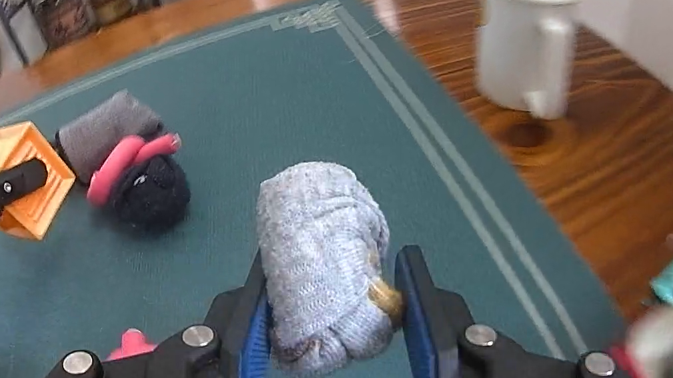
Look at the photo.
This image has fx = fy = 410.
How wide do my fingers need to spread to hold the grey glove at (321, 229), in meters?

0.030 m

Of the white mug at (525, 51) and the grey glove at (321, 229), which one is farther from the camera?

I think the white mug.

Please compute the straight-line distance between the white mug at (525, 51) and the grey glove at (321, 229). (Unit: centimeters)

The distance is about 23.4 cm.

